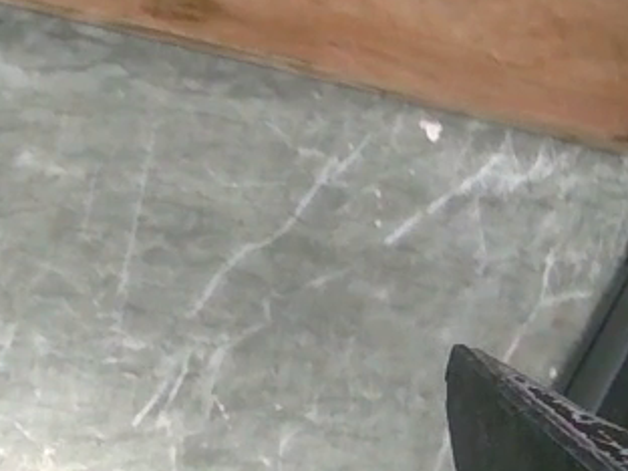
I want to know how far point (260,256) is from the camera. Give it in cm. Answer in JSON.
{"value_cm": 41.4}

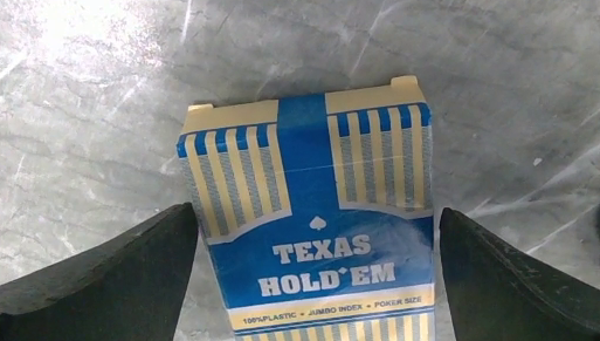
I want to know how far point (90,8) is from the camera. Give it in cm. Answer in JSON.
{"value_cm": 13.2}

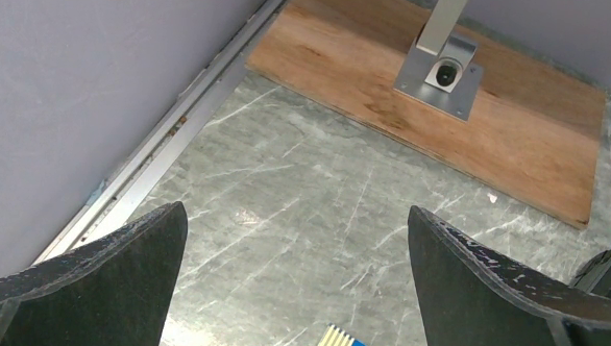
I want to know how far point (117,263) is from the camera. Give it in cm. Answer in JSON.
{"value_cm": 9.9}

